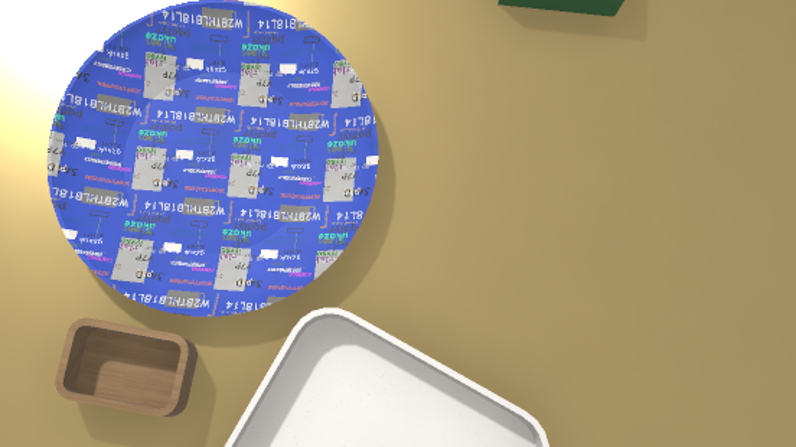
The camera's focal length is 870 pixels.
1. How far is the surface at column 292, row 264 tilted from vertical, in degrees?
65°
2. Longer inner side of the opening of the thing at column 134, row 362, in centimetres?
6.8 cm
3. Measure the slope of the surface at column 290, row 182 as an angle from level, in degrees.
0°
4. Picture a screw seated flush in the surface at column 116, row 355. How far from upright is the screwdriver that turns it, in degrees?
0°
